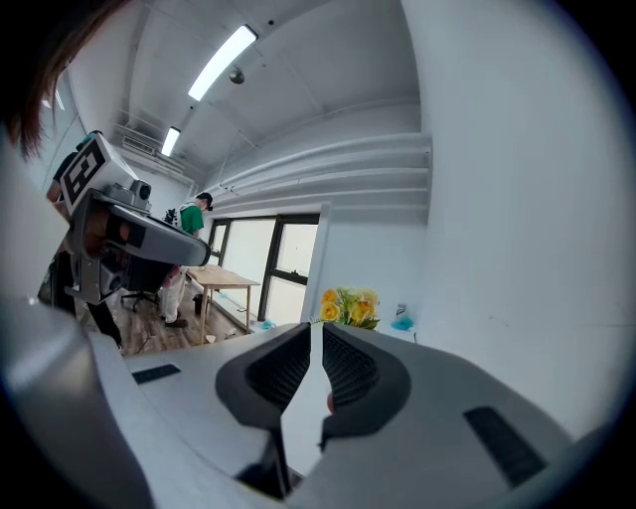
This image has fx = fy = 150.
Along the viewing axis, the surface at (x=259, y=239) lies beyond the surface at (x=386, y=165) by 1.29 meters.
The real-world distance between the surface at (x=352, y=206) and the surface at (x=386, y=165) is approximately 0.47 meters.
Comparing the surface at (x=390, y=188) with the surface at (x=348, y=185), the object at greater depth is the surface at (x=348, y=185).
In the real scene, the surface at (x=390, y=188) and the surface at (x=374, y=217) are separated by 0.31 meters, point to point.
The camera is separated from the surface at (x=352, y=206) by 1.35 meters.
Looking through the camera, the surface at (x=370, y=250) is about 1.23 meters away.
The surface at (x=374, y=217) appears at a camera distance of 1.24 meters.
The 3D distance between the surface at (x=348, y=185) and the surface at (x=259, y=239) comes to 1.59 meters.
